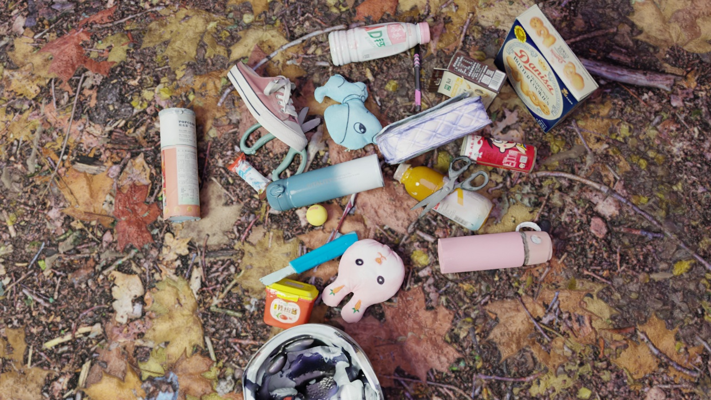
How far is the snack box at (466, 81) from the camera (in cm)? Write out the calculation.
Edges: (434, 68), (501, 88)
Actual size across the view ≈ 13.3 cm
Size in pixels = √((501 − 434)² + (88 − 68)²) = 70 px
Focal length ≈ 510 px
Depth = focal length × actual size / size in pixels = 510 × 13.3 / 70 = 96.9 cm
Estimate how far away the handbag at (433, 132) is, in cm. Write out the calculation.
Edges: (379, 150), (483, 106)
Actual size across the view ≈ 20.7 cm
Size in pixels = √((483 − 379)² + (150 − 106)²) = 113 px
Depth = focal length × actual size / size in pixels = 510 × 20.7 / 113 = 93.4 cm
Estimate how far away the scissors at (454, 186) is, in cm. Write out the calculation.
Edges: (470, 158), (420, 217)
Actual size across the view ≈ 13.7 cm
Size in pixels = √((470 − 420)² + (217 − 158)²) = 77 px
Depth = focal length × actual size / size in pixels = 510 × 13.7 / 77 = 90.7 cm
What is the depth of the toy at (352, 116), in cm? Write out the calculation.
Edges: (334, 74), (362, 148)
Actual size across the view ≈ 15.5 cm
Size in pixels = √((362 − 334)² + (148 − 74)²) = 79 px
Depth = focal length × actual size / size in pixels = 510 × 15.5 / 79 = 100.1 cm
